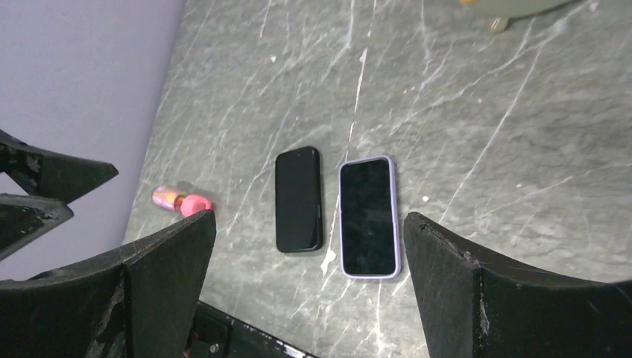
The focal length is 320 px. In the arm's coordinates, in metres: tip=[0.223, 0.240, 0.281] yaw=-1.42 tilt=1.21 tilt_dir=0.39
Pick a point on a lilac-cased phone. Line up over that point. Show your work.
Lilac-cased phone: pixel (378, 156)
Where the gripper would land: (443, 247)
Offset right in the picture ≈ -0.066 m
Offset up in the picture ≈ 0.116 m
Picture right, in the arm's axes = (cos(yaw), sin(yaw)) = (cos(-1.42), sin(-1.42)) = (0.150, -0.989)
Picture up, in the arm's axes = (-sin(yaw), cos(yaw)) = (0.989, 0.150)
Move = offset right · picture right + offset up · picture up = -0.066 · (0.150, -0.989) + 0.116 · (0.989, 0.150) = (0.105, 0.083) m
Goal = tip + move = (0.223, 0.240) + (0.105, 0.083) = (0.328, 0.323) m
Length of the move = √(0.105² + 0.083²) = 0.134 m
Already lined up (within 0.02 m)? 0.134 ≥ 0.02, so no
